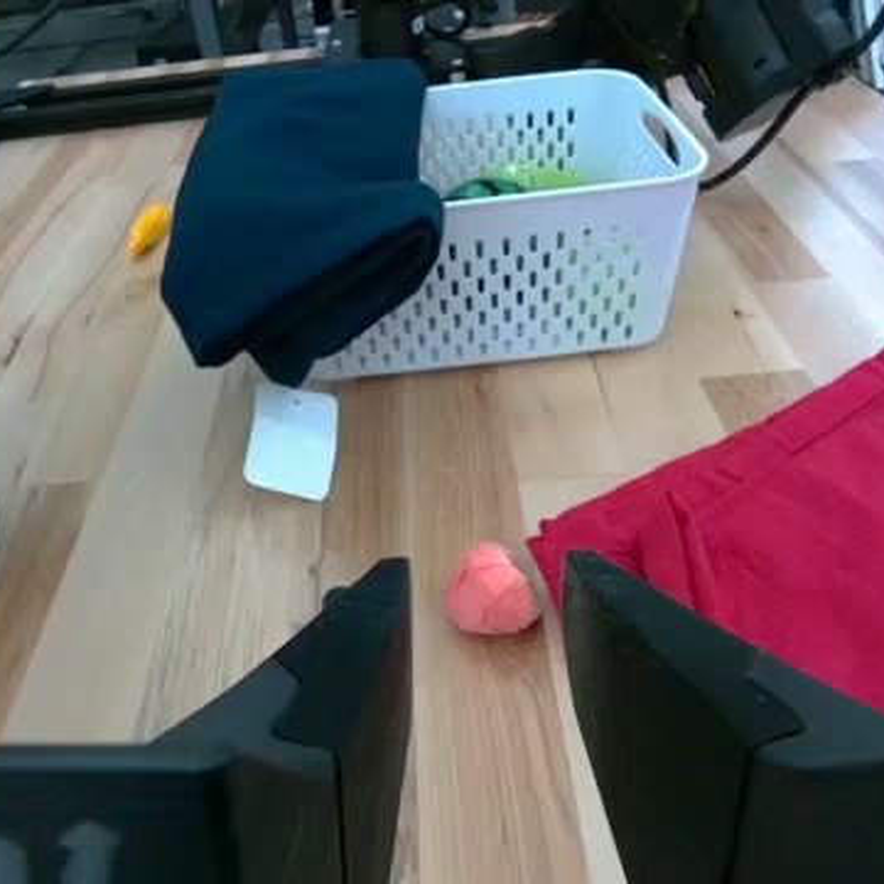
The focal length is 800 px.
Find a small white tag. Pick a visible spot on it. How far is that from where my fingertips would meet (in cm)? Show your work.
Where the fingertips would meet: at (481, 589), depth ≈ 11.0 cm
Small white tag: at (288, 467), depth ≈ 32.1 cm
Ahead = object depth − fingertip depth = 32.1 − 11.0 = 21.1 cm
Right of the fingertips ≈ -5.8 cm
Down from the fingertips ≈ -1.2 cm
Straight-line distance = √(ahead² + right² + down²) = √(21.1² + (-5.8)² + (-1.2)²) = 21.9 cm
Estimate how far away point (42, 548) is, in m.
0.31
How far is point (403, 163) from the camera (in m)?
0.33
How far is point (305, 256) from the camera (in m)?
0.29
